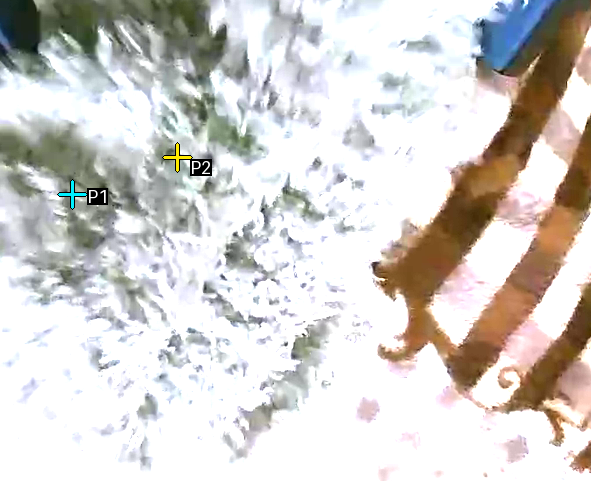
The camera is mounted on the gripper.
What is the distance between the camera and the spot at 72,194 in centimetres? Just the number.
10.7
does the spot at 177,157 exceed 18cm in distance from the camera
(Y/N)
N.
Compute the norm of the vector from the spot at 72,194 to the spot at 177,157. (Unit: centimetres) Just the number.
2.4
